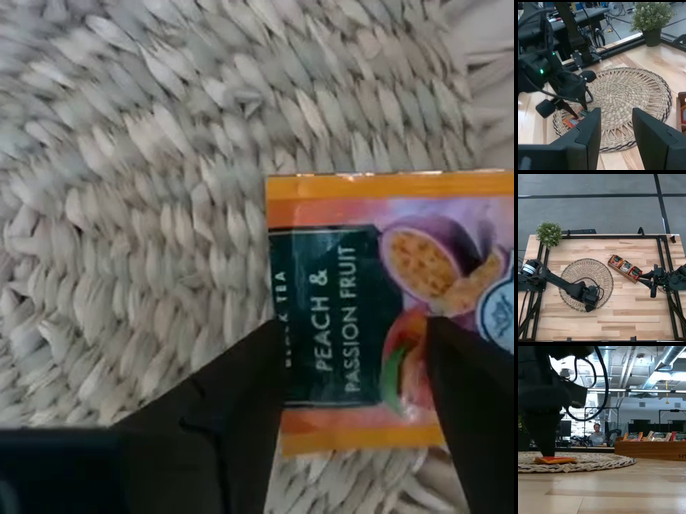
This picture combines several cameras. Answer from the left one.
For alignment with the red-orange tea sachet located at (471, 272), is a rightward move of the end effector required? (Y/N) Y
